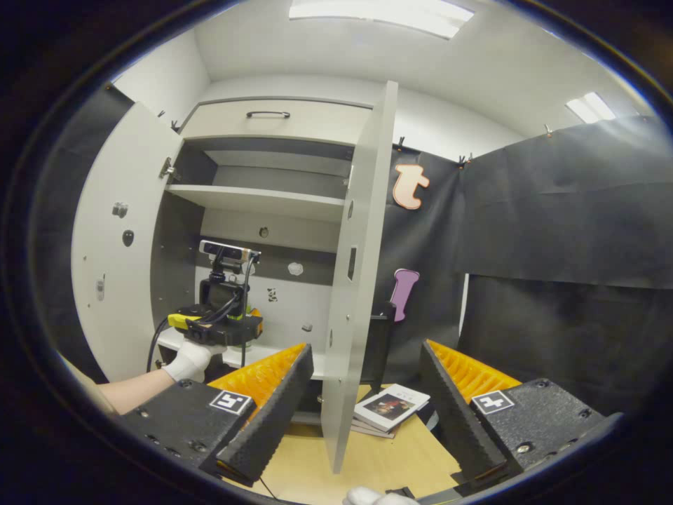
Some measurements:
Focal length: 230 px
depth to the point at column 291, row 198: 18.5 inches
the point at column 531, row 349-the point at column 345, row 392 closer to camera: the point at column 345, row 392
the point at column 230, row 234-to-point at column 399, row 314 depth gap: 12.5 inches
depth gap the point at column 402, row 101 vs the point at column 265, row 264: 16.0 inches
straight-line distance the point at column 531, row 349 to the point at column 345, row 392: 33.1 inches
